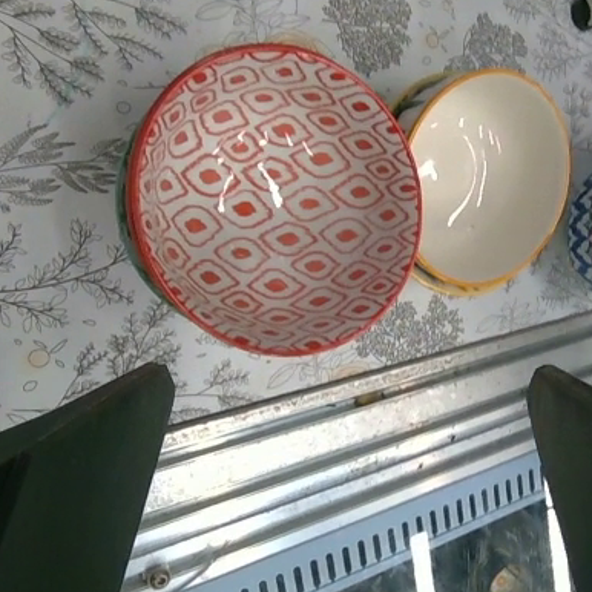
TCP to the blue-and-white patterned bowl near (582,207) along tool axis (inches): 8.5
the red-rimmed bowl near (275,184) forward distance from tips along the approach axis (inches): 5.4
